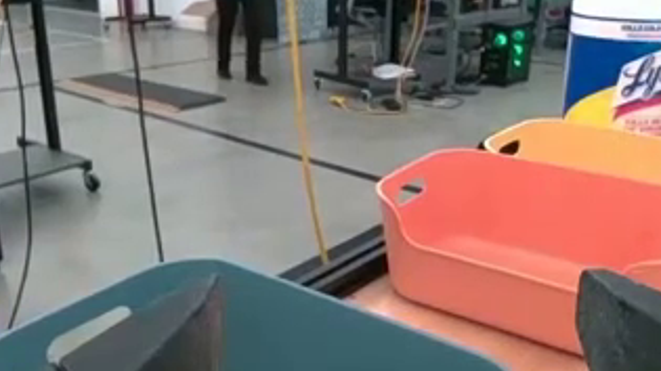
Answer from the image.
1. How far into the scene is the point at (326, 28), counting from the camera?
approximately 4.645 m
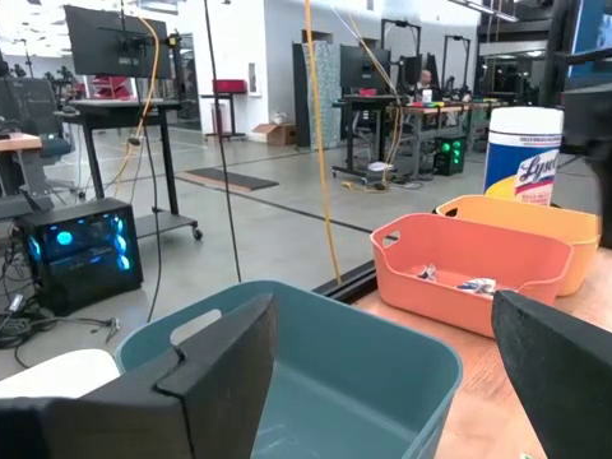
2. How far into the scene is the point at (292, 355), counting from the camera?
approximately 0.356 m
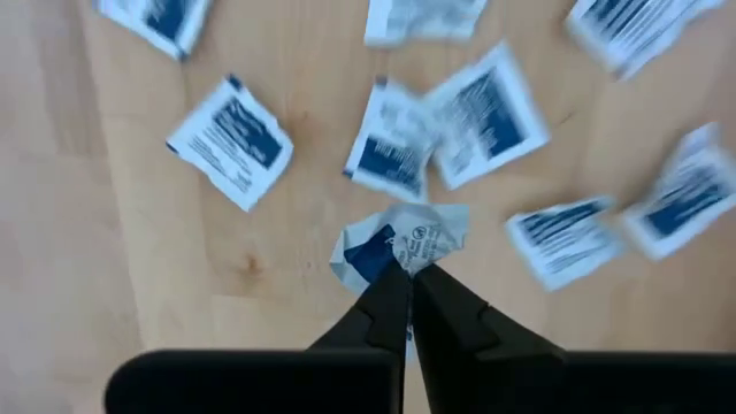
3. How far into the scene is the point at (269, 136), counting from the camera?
approximately 0.176 m
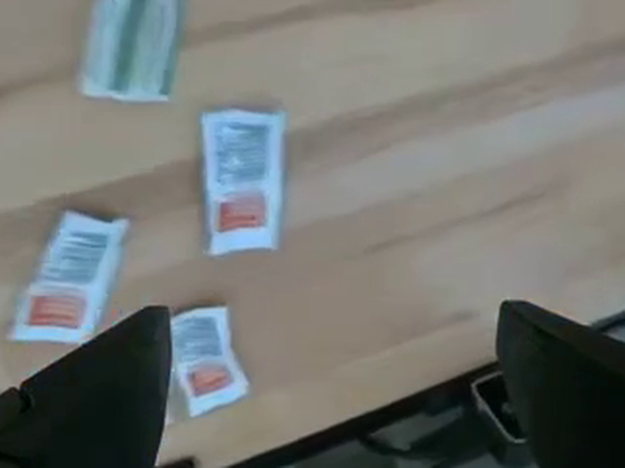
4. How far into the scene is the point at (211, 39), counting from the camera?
approximately 0.218 m
